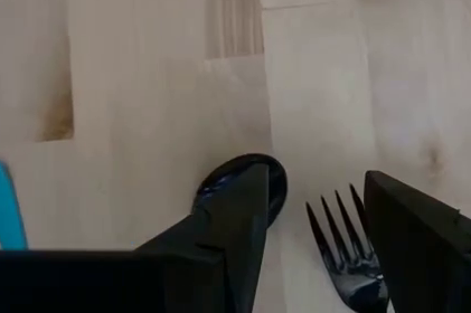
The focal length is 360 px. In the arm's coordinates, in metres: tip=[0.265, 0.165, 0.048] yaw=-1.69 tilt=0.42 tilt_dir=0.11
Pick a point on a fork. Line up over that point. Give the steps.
Fork: at (354, 268)
Spot straight below the gripper: (320, 160)
Error right in the picture ≈ 0.015 m
Error up in the picture ≈ -0.049 m
Picture right, in the arm's axes = (cos(yaw), sin(yaw)) = (cos(-1.69), sin(-1.69)) = (-0.119, -0.993)
Picture up, in the arm's axes = (-sin(yaw), cos(yaw)) = (0.993, -0.119)
Move = error right × picture right + error up × picture up = 0.015 × (-0.119, -0.993) + (-0.049) × (0.993, -0.119) = (-0.050, -0.009) m
Goal = tip + move = (0.265, 0.165) + (-0.050, -0.009) = (0.215, 0.156) m
Distance to move = √((-0.050)² + (-0.009)²) = 0.051 m
Lined up already (within 0.02 m)? 0.051 ≥ 0.02, so no
